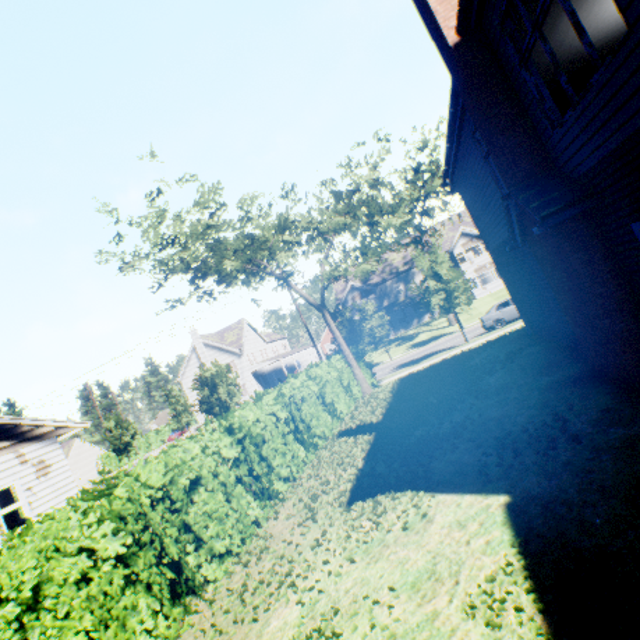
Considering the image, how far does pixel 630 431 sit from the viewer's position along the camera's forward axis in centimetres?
621

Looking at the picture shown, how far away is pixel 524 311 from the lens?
16.6 meters

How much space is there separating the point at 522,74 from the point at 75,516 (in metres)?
9.46

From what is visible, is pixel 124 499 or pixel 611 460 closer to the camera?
pixel 611 460

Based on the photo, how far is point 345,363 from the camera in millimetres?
23421

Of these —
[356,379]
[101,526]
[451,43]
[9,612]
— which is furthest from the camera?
[356,379]

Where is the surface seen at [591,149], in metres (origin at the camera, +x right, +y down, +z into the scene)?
(3.75, -2.35, 6.31)

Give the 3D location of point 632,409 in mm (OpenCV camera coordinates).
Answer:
(4666, 1338, 6835)

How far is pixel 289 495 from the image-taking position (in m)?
10.8

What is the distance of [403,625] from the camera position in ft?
15.0

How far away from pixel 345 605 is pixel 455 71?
8.97 m

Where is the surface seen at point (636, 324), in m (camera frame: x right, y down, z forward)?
(4.93, 0.07, 7.14)

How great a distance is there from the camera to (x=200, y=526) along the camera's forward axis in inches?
312

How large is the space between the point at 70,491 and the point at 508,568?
16.9 meters

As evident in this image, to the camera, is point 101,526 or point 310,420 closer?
point 101,526

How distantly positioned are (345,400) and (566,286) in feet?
40.2

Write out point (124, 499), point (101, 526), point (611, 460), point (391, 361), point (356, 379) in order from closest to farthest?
point (611, 460) → point (101, 526) → point (124, 499) → point (356, 379) → point (391, 361)

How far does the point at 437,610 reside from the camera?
456 centimetres

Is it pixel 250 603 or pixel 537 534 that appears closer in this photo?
pixel 537 534

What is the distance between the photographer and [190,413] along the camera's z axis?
48.2 m

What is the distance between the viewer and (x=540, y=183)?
301 inches

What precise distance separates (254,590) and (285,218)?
17215mm

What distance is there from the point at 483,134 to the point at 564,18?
3.01m
